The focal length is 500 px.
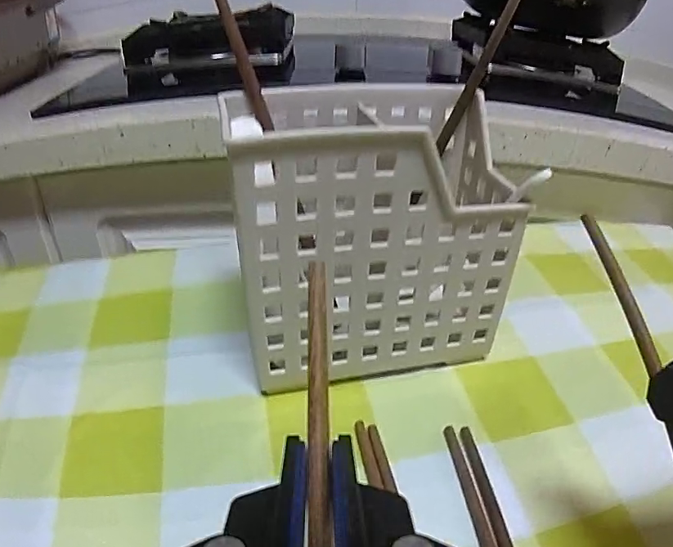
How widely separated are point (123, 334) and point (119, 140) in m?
0.194

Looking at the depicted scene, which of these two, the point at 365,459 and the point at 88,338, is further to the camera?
the point at 88,338

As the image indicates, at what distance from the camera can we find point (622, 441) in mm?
245

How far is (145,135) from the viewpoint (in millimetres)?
410

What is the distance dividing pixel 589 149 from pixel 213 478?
41.7cm

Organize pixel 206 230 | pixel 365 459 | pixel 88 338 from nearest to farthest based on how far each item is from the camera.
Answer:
pixel 365 459
pixel 88 338
pixel 206 230

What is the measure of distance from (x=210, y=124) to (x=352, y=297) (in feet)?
0.794

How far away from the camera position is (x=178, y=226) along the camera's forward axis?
0.496m

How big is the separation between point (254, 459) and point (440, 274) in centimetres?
13.1

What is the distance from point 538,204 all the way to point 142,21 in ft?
2.726

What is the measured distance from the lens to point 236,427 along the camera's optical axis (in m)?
0.253

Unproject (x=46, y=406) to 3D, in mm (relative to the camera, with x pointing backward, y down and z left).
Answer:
(-257, 76, 173)

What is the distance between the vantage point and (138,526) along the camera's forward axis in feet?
0.654

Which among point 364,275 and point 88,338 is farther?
point 88,338

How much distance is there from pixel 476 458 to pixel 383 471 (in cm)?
4.8

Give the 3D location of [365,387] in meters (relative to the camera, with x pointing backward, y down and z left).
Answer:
(-0.281, 0.064, -0.017)

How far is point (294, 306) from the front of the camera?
0.241 m

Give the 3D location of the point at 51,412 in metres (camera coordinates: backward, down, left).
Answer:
(-0.253, 0.078, 0.167)

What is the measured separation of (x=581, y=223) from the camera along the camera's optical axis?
46.6 centimetres

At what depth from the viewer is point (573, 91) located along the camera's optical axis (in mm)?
559

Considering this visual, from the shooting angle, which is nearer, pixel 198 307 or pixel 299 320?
pixel 299 320

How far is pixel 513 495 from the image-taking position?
0.719ft

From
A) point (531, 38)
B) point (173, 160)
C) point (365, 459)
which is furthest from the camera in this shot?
point (531, 38)
